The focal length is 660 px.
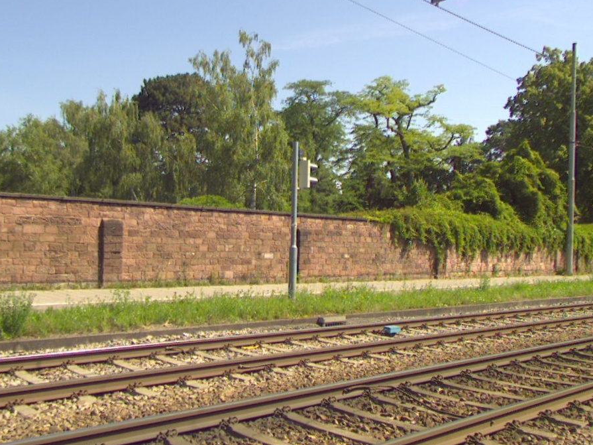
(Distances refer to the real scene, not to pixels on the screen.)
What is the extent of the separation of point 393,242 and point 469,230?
4.68 m

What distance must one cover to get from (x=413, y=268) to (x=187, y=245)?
10518mm

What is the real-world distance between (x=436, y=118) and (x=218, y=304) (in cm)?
3859

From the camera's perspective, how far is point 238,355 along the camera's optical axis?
8.82m

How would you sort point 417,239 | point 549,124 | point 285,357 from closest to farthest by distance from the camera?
point 285,357 → point 417,239 → point 549,124

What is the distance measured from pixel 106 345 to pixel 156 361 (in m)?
1.03

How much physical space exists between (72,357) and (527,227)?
27.6 metres

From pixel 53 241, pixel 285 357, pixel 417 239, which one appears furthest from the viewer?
pixel 417 239

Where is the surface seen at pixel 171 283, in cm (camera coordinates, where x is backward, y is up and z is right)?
(-1679, -152, -325)

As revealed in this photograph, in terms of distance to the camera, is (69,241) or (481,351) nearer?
(481,351)

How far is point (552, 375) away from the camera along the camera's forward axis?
27.4 feet

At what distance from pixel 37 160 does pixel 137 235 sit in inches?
1980

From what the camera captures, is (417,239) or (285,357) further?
(417,239)

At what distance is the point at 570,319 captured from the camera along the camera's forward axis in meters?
14.5

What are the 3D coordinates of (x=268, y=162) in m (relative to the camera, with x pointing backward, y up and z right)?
(-38.86, 3.34, -1.75)

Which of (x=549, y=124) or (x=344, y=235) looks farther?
(x=549, y=124)

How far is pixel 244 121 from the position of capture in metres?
38.2

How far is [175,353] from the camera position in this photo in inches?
347

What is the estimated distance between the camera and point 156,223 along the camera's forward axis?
16.6 meters

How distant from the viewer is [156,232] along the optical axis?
54.5ft

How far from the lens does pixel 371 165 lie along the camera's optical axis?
49763 mm

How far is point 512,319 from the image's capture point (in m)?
15.0

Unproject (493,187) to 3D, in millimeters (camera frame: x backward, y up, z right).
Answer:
(-31007, 1482, 8726)
